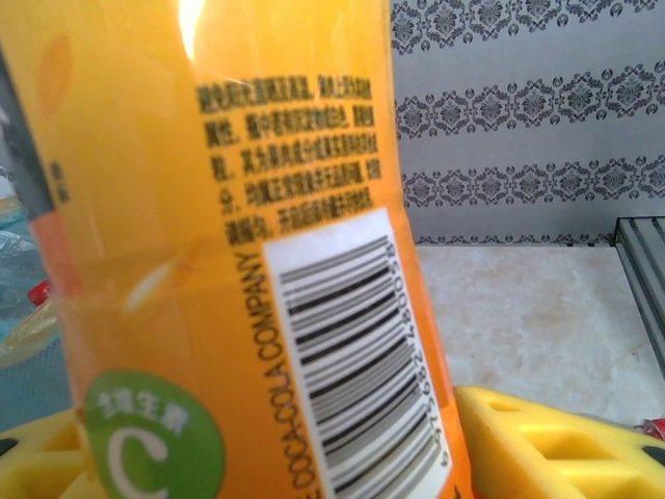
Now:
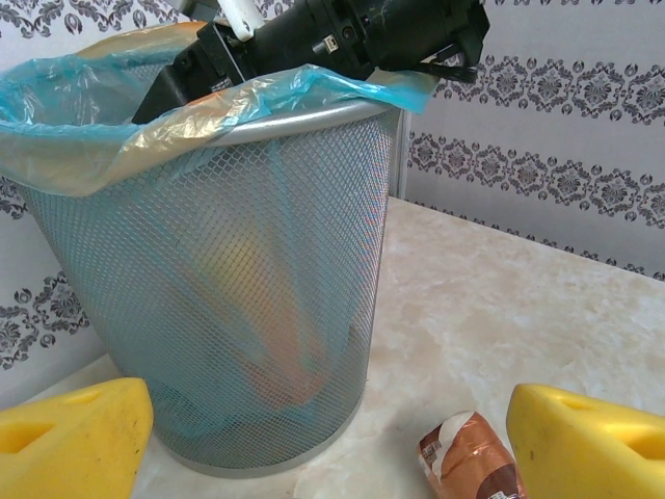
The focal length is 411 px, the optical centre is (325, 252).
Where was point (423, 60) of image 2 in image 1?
moved
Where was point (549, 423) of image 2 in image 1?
on the gripper
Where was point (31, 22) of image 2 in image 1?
out of view
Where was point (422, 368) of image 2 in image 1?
hidden
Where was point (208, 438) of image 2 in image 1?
out of view
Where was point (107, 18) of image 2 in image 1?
out of view
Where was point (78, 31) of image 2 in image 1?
out of view
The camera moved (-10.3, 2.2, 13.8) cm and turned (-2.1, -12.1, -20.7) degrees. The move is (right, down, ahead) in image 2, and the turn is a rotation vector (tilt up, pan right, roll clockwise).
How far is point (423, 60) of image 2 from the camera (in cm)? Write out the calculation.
Same point in image 1: it moved, so can't triangulate
Estimated depth ≈ 21.1 cm
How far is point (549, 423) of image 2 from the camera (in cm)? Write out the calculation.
Same point in image 1: it moves with the camera, so can't triangulate
Estimated depth ≈ 7.8 cm
